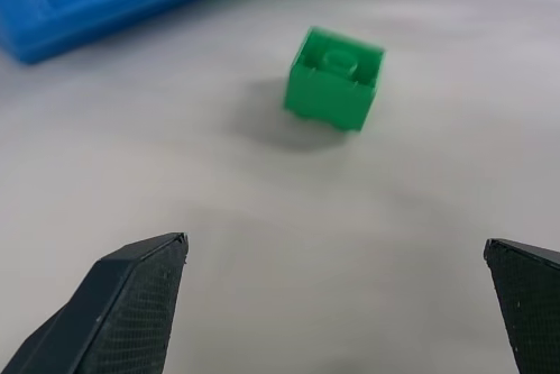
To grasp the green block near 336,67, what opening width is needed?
32mm
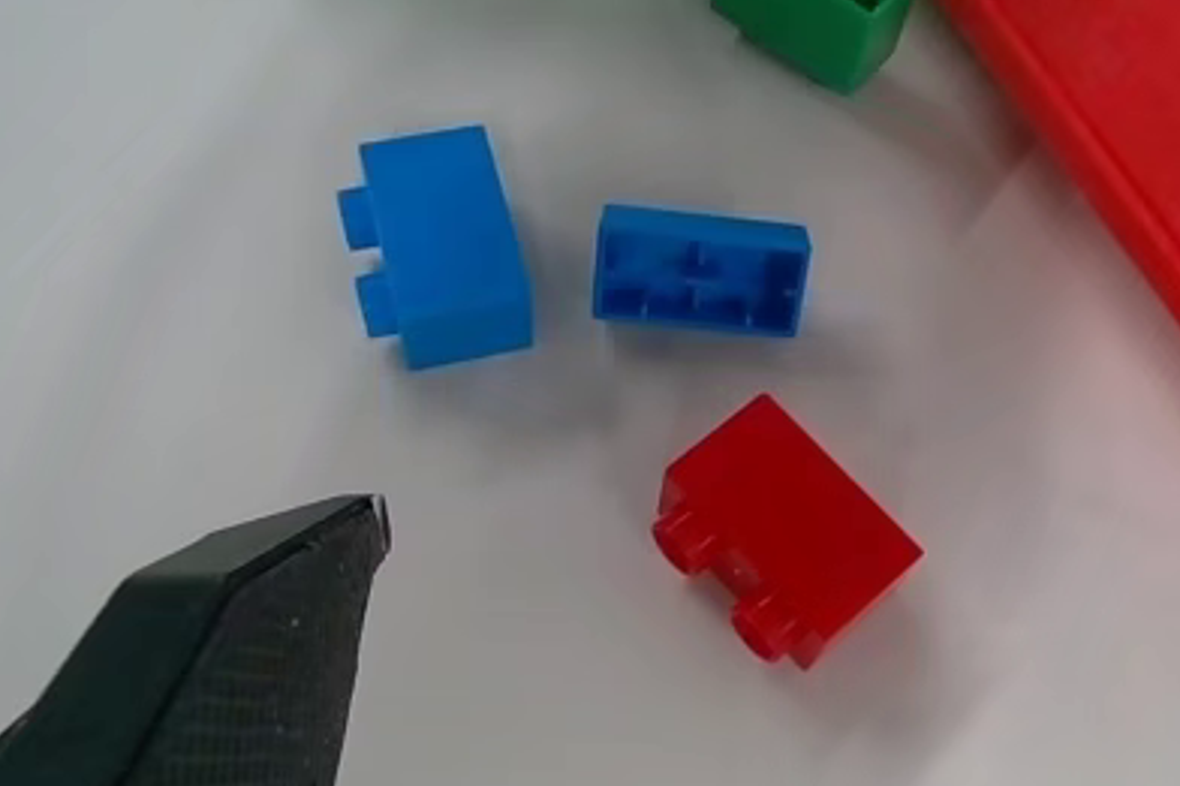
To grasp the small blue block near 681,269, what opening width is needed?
17mm
